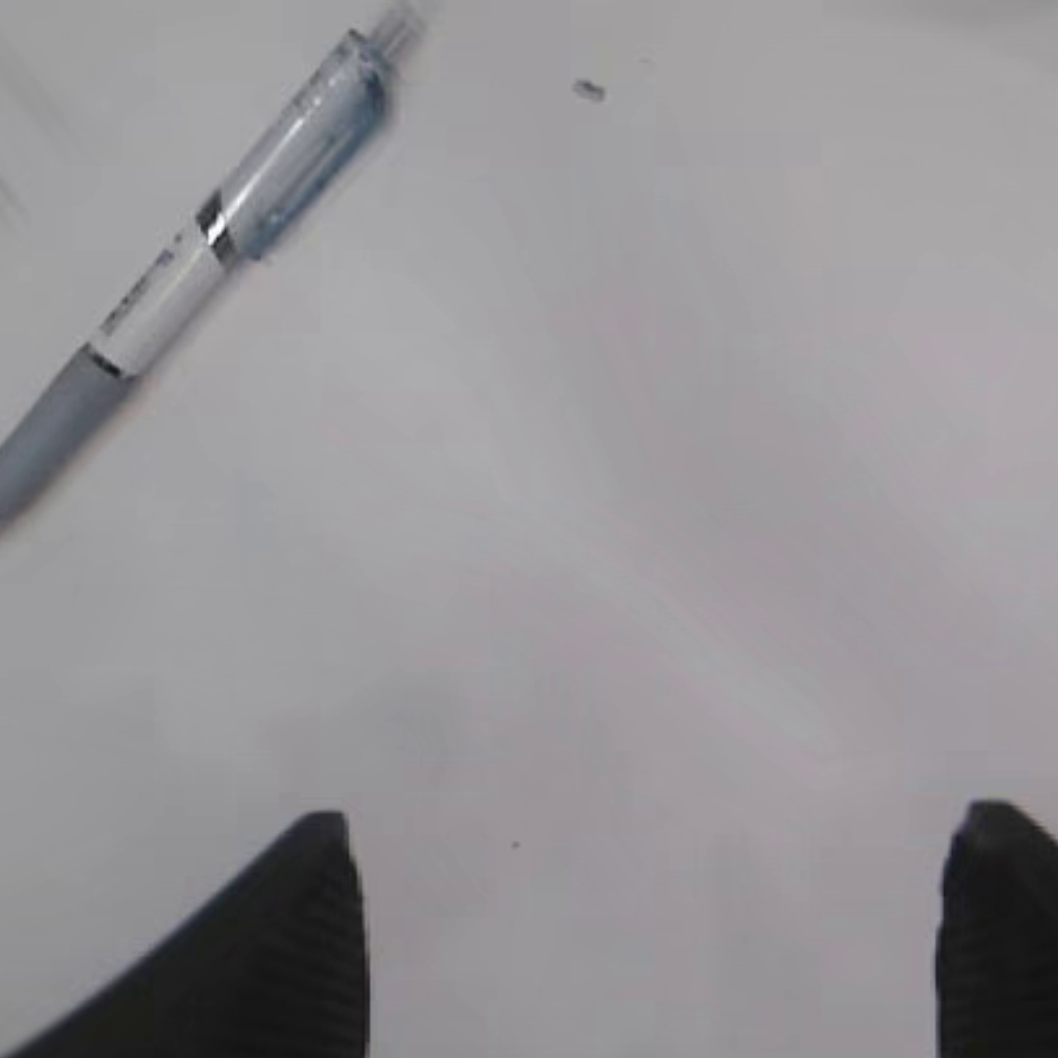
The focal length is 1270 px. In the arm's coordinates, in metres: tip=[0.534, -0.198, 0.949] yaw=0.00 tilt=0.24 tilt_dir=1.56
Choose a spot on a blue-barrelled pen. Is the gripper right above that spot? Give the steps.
Blue-barrelled pen: pixel (173, 274)
Where the gripper would land: (632, 560)
Offset right in the picture ~ -0.092 m
Offset up in the picture ~ 0.059 m
Picture right, in the arm's axes = (cos(yaw), sin(yaw)) = (cos(0.00), sin(0.00)) = (1.000, 0.000)
Picture up, in the arm's axes = (-sin(yaw), cos(yaw)) = (0.000, 1.000)
Move = offset right * picture right + offset up * picture up = -0.092 * (1.000, 0.000) + 0.059 * (0.000, 1.000) = (-0.092, 0.059) m
New position = tip + move = (0.534, -0.198) + (-0.092, 0.059) = (0.442, -0.139) m
Distance to move = sqrt((-0.092)**2 + 0.059**2) = 0.109 m
Lined up (within 0.02 m)? 0.109 >= 0.02, so no
